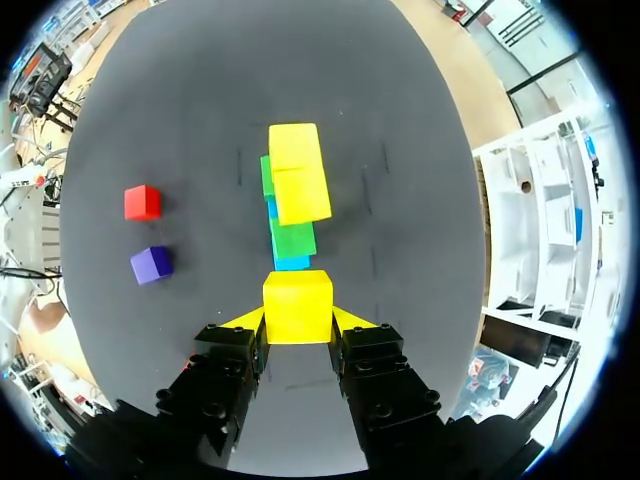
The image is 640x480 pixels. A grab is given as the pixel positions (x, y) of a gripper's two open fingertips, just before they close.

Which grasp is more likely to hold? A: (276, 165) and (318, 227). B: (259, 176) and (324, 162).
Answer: B

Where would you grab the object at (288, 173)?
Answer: [[257, 188], [330, 178]]

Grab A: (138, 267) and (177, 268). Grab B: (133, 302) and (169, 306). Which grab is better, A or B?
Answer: A

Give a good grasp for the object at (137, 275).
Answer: [[151, 230], [169, 296]]

